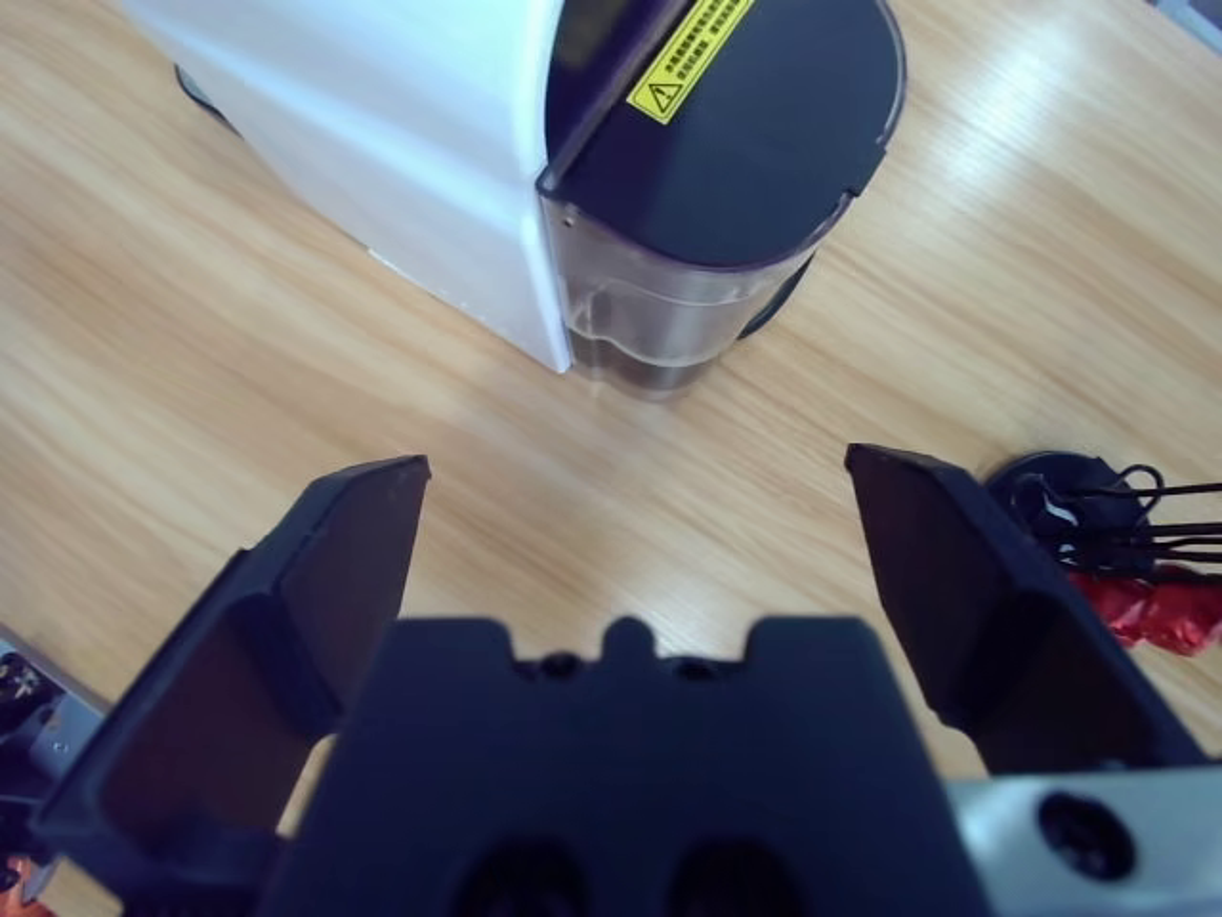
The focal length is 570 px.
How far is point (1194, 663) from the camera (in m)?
0.316
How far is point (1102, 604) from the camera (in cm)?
25.0
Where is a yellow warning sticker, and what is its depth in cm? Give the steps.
Pixel: (684, 56)
Edge pixels: (670, 37), (708, 64)
Size in the image = sqrt((708 - 670)^2 + (64 - 37)^2) = 47 px
Actual size ≈ 1.2 cm
Distance from the camera = focal length * actual size / size in the image = 570 * 1.2 / 47 = 14.6 cm
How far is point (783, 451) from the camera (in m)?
0.313
